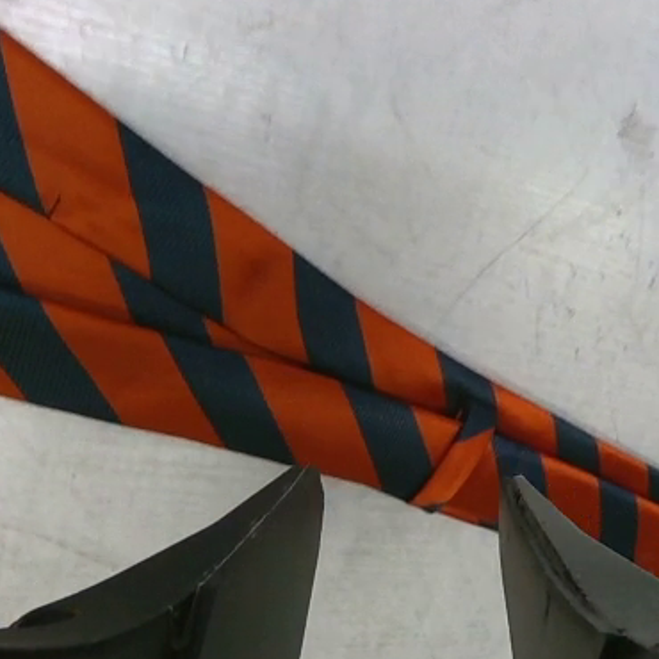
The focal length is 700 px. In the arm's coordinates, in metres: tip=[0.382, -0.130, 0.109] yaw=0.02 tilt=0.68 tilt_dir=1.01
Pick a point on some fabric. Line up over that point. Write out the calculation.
Fabric: at (52, 268)
Where the gripper would land: (304, 377)
Error right in the picture ≈ -0.069 m
Error up in the picture ≈ 0.039 m
Picture right, in the arm's axes = (cos(yaw), sin(yaw)) = (cos(0.02), sin(0.02)) = (1.000, 0.020)
Picture up, in the arm's axes = (-sin(yaw), cos(yaw)) = (-0.020, 1.000)
Move = error right · picture right + error up · picture up = -0.069 · (1.000, 0.020) + 0.039 · (-0.020, 1.000) = (-0.070, 0.038) m
Target = tip + move = (0.382, -0.130) + (-0.070, 0.038) = (0.312, -0.092) m
Distance to move = √((-0.070)² + 0.038²) = 0.080 m
Lined up to begin with (within 0.02 m)? 0.080 ≥ 0.02, so no
